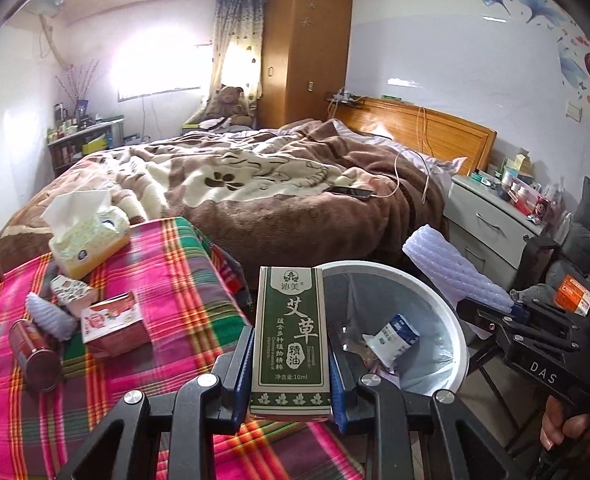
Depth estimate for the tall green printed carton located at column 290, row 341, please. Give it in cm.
9.4 cm
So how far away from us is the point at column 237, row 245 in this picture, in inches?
22.2 in
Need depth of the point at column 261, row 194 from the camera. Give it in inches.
29.5 in
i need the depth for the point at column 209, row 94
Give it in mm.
2104 mm
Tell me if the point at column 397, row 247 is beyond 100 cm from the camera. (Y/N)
N
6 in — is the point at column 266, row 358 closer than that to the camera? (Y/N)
Y
